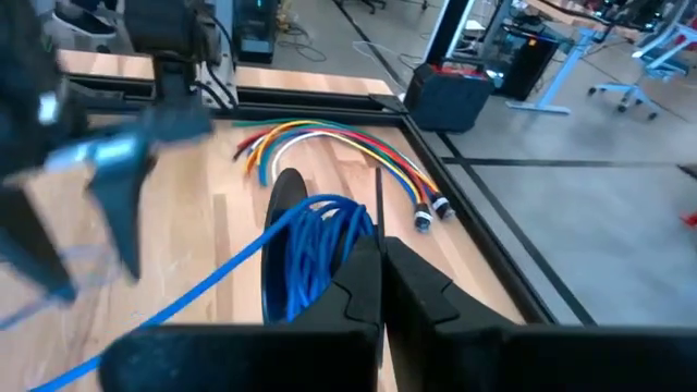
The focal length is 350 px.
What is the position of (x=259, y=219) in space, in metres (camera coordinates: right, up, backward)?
(-0.101, -0.031, -0.404)

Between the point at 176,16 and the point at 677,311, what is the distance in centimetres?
222.8

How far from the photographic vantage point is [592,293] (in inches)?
61.80

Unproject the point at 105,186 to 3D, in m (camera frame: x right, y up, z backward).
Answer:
(-0.134, 0.003, -0.192)

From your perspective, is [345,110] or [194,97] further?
[345,110]

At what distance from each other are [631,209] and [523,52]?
1.48 metres

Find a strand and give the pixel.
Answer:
(163, 316)

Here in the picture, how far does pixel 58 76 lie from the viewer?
0.17 meters

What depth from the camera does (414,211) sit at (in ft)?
1.56

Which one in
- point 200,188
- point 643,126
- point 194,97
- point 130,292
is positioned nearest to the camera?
point 130,292

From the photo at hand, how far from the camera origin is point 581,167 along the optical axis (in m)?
2.44

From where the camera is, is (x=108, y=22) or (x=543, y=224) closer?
(x=543, y=224)

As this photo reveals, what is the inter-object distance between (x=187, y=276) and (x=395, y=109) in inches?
17.72

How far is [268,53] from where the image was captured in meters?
2.61

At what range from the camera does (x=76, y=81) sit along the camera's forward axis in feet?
1.64

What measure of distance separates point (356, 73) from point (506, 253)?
101.34 inches

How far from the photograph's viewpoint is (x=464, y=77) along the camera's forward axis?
2.11 meters

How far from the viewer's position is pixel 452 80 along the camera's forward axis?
6.869 feet

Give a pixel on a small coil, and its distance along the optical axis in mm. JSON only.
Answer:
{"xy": [316, 256], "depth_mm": 125}
